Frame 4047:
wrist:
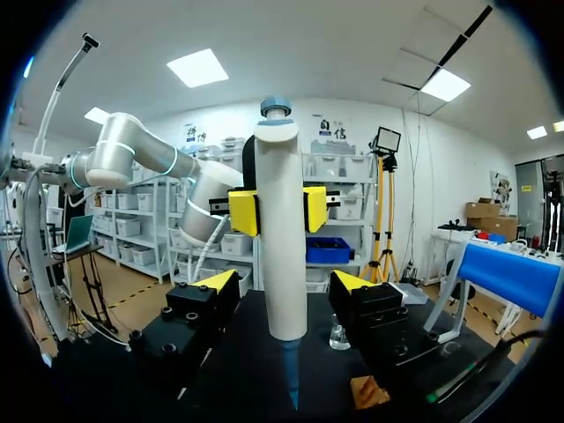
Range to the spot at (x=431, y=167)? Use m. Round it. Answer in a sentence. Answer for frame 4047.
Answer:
Looking through the camera, the spot at (x=431, y=167) is about 2.2 meters away.
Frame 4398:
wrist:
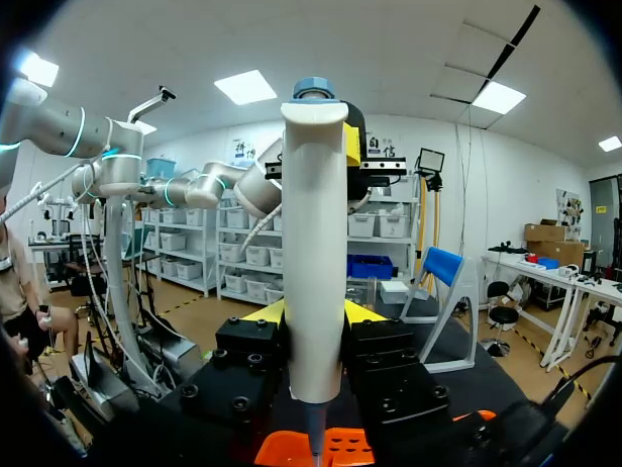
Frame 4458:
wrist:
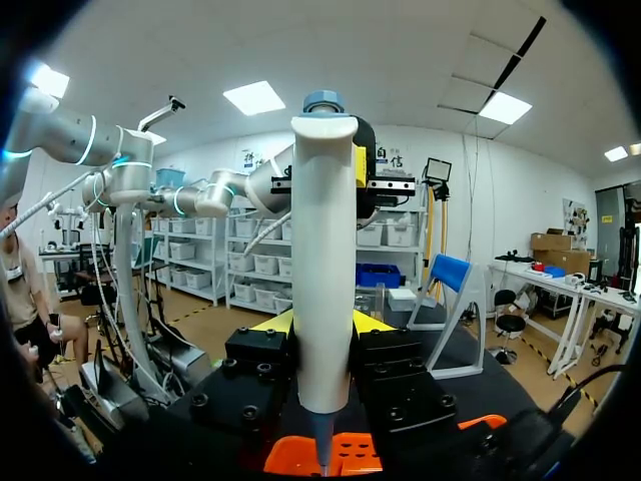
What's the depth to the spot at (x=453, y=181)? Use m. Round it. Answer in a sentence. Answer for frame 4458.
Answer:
The distance from the camera to the spot at (x=453, y=181) comes out to 2.4 meters.
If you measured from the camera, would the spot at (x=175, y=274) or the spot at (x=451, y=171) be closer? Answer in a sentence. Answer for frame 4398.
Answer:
Of the spot at (x=175, y=274) and the spot at (x=451, y=171), the shallower in depth is the spot at (x=451, y=171).
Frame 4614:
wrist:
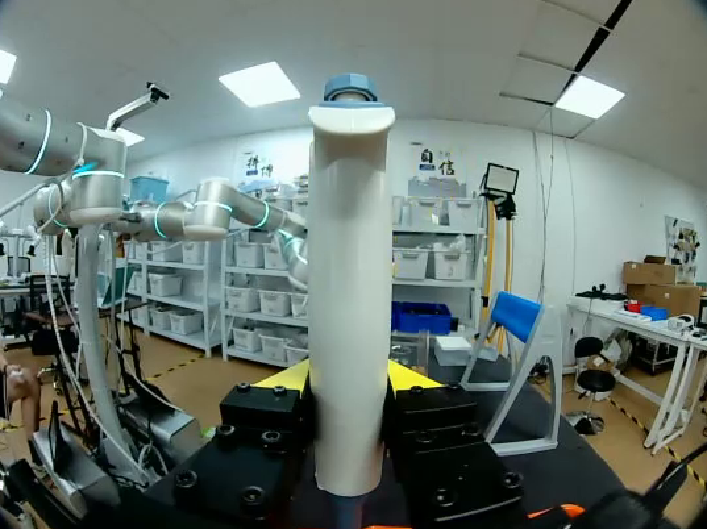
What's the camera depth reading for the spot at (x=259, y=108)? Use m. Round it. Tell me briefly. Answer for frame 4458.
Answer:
The spot at (x=259, y=108) is at a depth of 2.3 meters.
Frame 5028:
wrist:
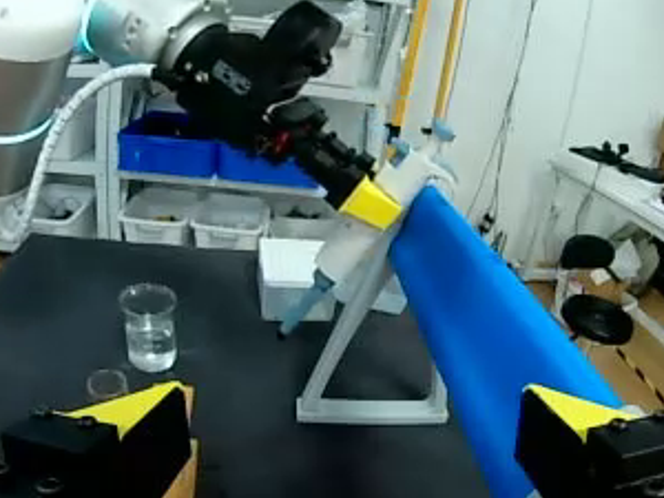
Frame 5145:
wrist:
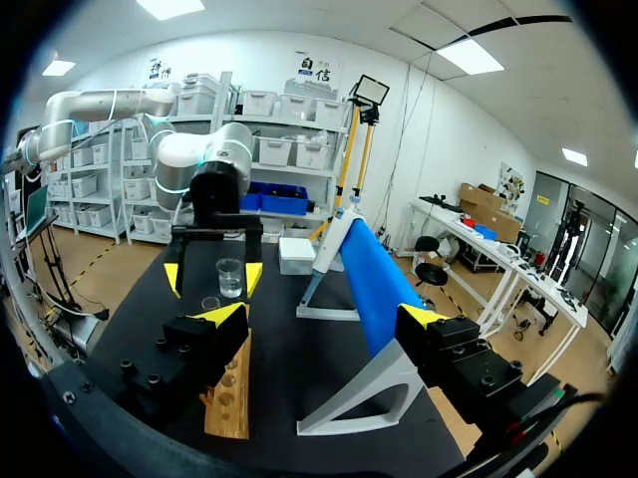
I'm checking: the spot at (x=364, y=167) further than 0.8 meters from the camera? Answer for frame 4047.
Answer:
yes
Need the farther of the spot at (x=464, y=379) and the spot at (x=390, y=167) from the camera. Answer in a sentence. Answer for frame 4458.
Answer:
Comparing the spot at (x=464, y=379) with the spot at (x=390, y=167), the object at greater depth is the spot at (x=390, y=167).
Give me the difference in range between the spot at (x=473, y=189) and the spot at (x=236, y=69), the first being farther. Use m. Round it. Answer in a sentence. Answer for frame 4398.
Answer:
From the viewpoint, the spot at (x=473, y=189) is farther than the spot at (x=236, y=69) by approximately 0.6 meters.
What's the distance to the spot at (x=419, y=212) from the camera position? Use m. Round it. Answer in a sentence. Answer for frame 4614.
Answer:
In camera coordinates, the spot at (x=419, y=212) has a depth of 2.2 meters.
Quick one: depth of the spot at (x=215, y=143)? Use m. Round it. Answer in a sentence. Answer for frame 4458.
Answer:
By my estimate, the spot at (x=215, y=143) is 3.2 meters from the camera.
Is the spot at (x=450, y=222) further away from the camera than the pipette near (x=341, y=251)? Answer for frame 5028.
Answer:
no
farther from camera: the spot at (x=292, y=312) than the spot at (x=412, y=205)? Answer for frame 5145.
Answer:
no
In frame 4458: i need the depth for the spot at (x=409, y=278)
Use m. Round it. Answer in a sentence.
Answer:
The camera sees the spot at (x=409, y=278) at a depth of 2.6 meters.
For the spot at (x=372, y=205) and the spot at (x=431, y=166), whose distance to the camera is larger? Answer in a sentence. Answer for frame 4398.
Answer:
Comparing the spot at (x=372, y=205) with the spot at (x=431, y=166), the object at greater depth is the spot at (x=372, y=205).
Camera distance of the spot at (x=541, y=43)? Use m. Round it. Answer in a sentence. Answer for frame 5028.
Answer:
The range from the camera to the spot at (x=541, y=43) is 2.3 meters.
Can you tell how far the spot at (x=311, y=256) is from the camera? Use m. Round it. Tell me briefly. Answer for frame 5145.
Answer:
The depth of the spot at (x=311, y=256) is 0.6 meters.
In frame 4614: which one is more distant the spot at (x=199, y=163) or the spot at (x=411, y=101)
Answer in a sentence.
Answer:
In terms of distance to the camera, between the spot at (x=199, y=163) and the spot at (x=411, y=101) the larger belongs to the spot at (x=199, y=163).
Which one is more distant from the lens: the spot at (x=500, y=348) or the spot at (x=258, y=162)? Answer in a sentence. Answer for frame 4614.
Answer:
Out of the spot at (x=500, y=348) and the spot at (x=258, y=162), the one further from the camera is the spot at (x=258, y=162).
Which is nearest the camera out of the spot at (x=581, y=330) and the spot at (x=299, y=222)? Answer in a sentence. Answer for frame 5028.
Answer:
In the depth comparison of the spot at (x=581, y=330) and the spot at (x=299, y=222), the closer one is the spot at (x=581, y=330).
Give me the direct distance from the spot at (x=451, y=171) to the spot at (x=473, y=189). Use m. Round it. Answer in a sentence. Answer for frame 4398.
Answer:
The direct distance between the spot at (x=451, y=171) and the spot at (x=473, y=189) works out to 0.4 meters.
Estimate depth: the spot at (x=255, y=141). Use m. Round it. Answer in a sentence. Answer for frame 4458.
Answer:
In camera coordinates, the spot at (x=255, y=141) has a depth of 3.0 meters.
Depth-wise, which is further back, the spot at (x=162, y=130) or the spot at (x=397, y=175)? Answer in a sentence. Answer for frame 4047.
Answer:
Between the spot at (x=162, y=130) and the spot at (x=397, y=175), the more distant from the lens is the spot at (x=162, y=130).
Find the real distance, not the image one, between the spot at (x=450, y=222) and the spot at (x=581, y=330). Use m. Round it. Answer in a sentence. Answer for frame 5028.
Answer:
Taking depth into account, the spot at (x=450, y=222) and the spot at (x=581, y=330) are 1.5 meters apart.
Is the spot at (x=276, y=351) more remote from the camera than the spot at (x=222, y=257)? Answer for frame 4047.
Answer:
no
